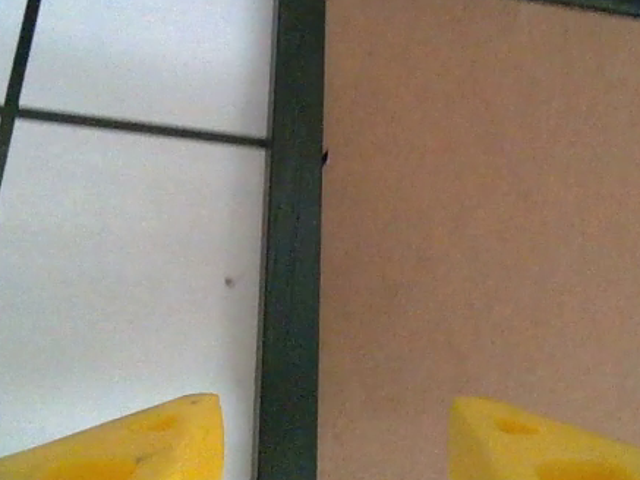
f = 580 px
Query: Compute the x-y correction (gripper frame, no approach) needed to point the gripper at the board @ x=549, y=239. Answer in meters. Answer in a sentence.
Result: To line the gripper up with the board @ x=549, y=239 in its own frame, it should move 0.072 m right and 0.021 m down.
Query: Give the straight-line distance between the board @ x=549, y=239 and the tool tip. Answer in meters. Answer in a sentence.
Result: From the end effector fingertips to the board @ x=549, y=239 it is 0.126 m.
